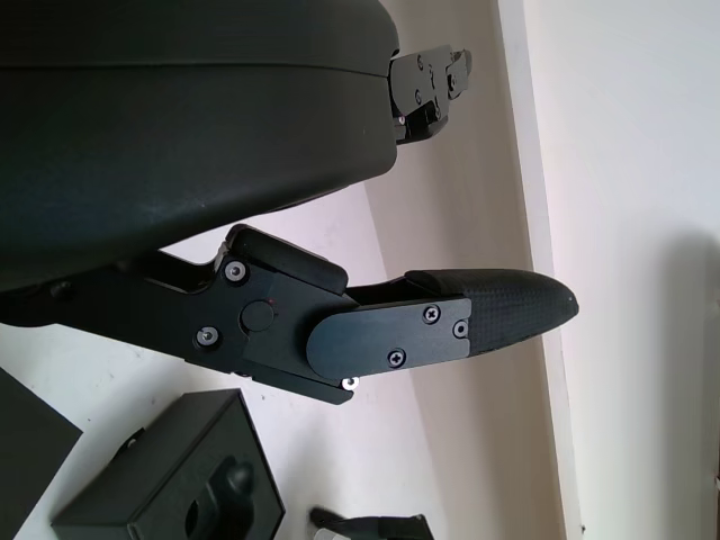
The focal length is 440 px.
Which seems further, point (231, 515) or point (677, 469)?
point (677, 469)

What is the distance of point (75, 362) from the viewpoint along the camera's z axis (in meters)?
0.171

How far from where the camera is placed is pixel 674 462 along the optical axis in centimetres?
66.4

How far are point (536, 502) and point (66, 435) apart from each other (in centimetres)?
80.9

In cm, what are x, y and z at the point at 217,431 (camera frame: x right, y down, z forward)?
(-6.2, 7.2, 19.1)

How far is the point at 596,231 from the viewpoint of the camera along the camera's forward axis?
587 millimetres

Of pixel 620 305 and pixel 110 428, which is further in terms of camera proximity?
pixel 620 305

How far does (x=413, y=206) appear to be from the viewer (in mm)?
633

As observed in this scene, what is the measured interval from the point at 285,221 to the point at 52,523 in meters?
0.254

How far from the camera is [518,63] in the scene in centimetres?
52.9

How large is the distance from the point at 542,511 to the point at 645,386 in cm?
28.7

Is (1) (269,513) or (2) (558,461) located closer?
(1) (269,513)

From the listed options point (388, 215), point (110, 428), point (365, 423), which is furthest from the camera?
point (388, 215)

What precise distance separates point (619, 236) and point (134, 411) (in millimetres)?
598

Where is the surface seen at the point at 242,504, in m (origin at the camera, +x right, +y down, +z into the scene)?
(-0.054, 0.111, 0.204)

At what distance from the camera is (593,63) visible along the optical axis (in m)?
0.526

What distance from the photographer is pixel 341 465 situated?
0.416 metres

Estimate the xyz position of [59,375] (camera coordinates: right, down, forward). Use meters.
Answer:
(-0.113, 0.041, 0.164)

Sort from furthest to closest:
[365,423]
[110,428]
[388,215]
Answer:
[388,215], [365,423], [110,428]

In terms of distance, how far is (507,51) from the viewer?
0.526m

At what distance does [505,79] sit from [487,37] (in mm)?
55

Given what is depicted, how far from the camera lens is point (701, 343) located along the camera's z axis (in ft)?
1.958

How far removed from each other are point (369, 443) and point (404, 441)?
0.493ft
